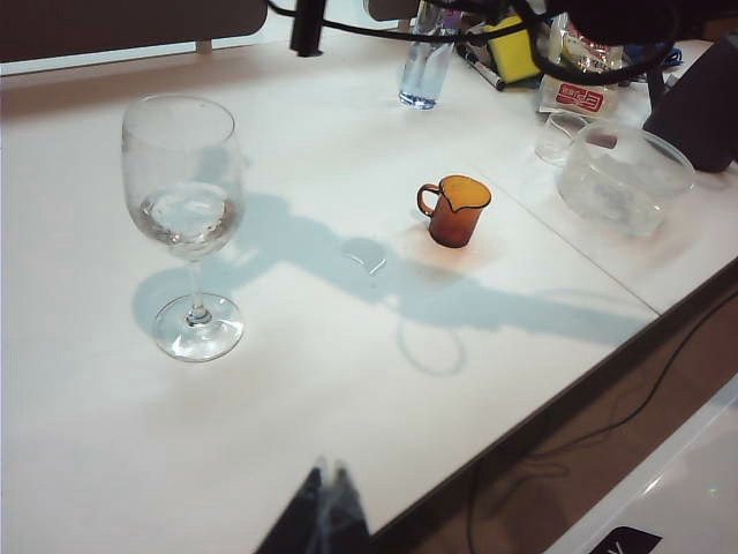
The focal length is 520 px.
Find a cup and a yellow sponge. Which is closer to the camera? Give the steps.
Cup: at (465, 196), depth: about 59.3 cm
Yellow sponge: at (511, 51), depth: about 89.3 cm
Comparison: 59.3 < 89.3
Closer: cup
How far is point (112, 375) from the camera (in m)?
0.415
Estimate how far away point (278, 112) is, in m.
0.724
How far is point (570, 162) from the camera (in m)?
0.696
